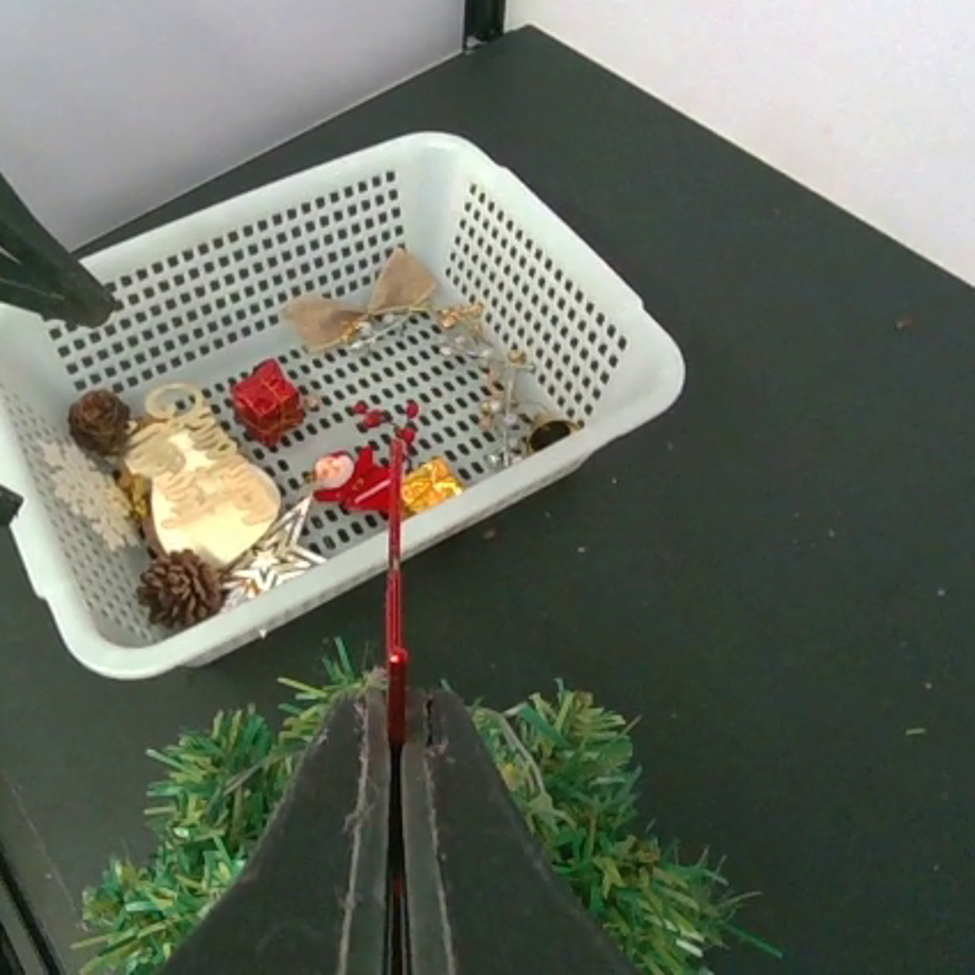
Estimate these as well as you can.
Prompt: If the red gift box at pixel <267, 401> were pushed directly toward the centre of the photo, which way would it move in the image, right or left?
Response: right

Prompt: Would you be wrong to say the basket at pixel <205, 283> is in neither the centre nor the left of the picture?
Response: yes

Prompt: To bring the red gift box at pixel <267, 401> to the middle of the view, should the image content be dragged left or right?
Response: right

